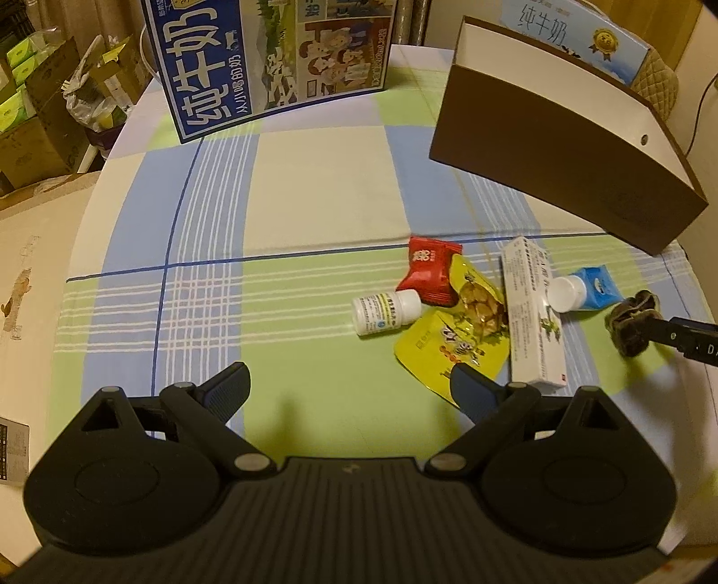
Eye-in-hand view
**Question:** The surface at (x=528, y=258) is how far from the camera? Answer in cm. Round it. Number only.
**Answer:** 25

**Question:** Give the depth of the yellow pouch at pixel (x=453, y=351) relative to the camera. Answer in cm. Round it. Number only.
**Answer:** 24

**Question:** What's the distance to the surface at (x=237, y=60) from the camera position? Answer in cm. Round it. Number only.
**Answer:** 28

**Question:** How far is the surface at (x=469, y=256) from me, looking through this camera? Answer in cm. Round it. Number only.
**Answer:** 29

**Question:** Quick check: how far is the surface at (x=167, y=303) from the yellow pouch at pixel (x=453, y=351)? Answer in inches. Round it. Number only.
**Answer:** 9

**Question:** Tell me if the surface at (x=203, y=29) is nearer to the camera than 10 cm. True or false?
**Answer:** False

